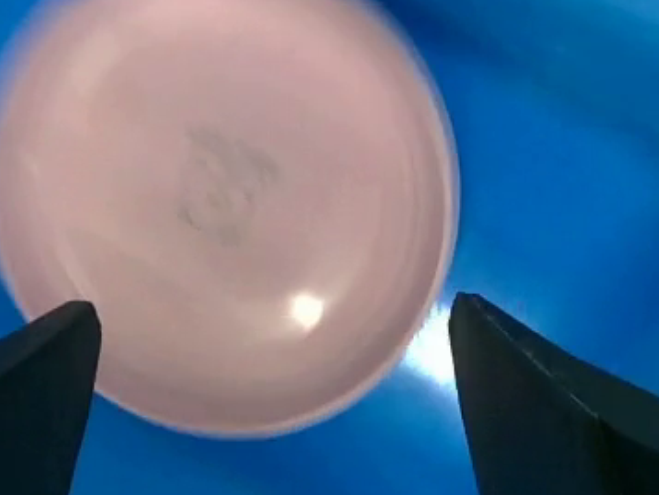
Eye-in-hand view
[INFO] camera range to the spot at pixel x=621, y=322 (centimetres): 31.2
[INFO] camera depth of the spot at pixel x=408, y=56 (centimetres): 28.0
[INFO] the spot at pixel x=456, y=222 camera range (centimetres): 30.1
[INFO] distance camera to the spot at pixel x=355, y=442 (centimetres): 35.2
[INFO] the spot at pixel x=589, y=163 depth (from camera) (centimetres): 30.1
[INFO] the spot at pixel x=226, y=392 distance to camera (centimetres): 31.9
